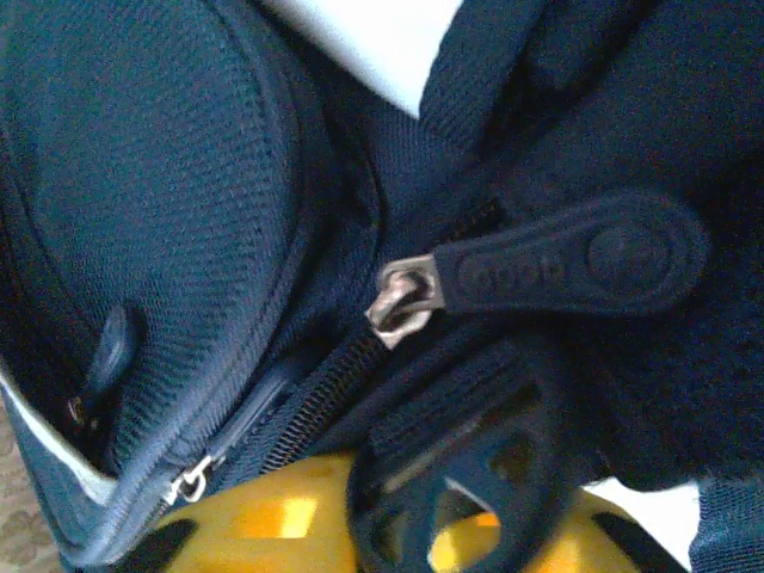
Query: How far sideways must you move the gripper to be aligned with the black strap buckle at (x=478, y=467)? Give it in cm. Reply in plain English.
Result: In the left-right direction, the black strap buckle at (x=478, y=467) is displaced from the claw by 1.2 centimetres to the right.
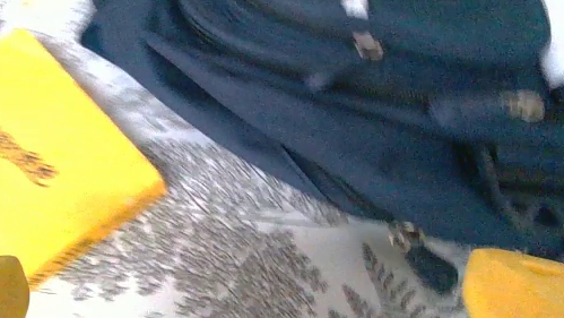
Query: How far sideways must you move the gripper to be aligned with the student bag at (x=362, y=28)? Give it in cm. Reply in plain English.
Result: In the left-right direction, the student bag at (x=362, y=28) is displaced from the claw by 5.0 centimetres to the right.
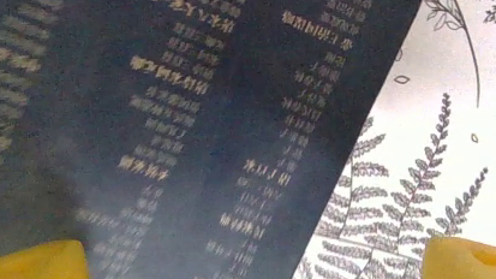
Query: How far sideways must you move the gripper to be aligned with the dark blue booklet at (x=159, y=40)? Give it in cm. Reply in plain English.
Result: In the left-right direction, the dark blue booklet at (x=159, y=40) is displaced from the claw by 2.0 centimetres to the left.
